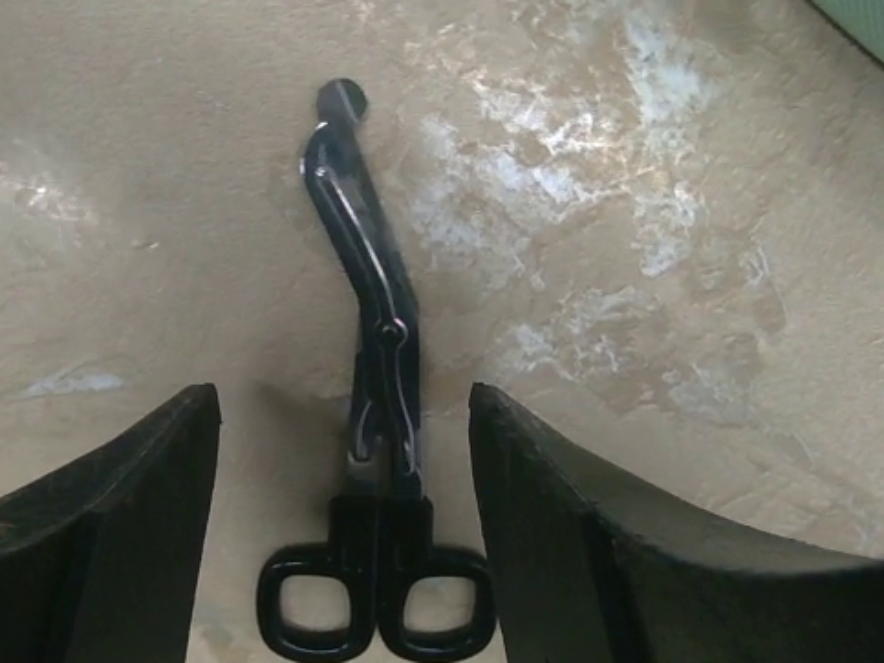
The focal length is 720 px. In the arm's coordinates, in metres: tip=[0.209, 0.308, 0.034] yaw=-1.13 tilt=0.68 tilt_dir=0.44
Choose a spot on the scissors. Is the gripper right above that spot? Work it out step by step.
Scissors: pixel (377, 552)
Spot straight below the gripper: (343, 372)
Gap right in the image ≈ 0.008 m
Gap up in the image ≈ -0.047 m
Image right, in the arm's axes = (cos(yaw), sin(yaw)) = (cos(-1.13), sin(-1.13)) = (0.427, -0.904)
Image up, in the arm's axes = (-sin(yaw), cos(yaw)) = (0.904, 0.427)
Move = gap right × image right + gap up × image up = 0.008 × (0.427, -0.904) + (-0.047) × (0.904, 0.427) = (-0.039, -0.027) m
New position = tip + move = (0.209, 0.308) + (-0.039, -0.027) = (0.170, 0.281) m
Distance to move = √((-0.039)² + (-0.027)²) = 0.047 m
Lined up (within 0.02 m)? 0.047 ≥ 0.02, so no
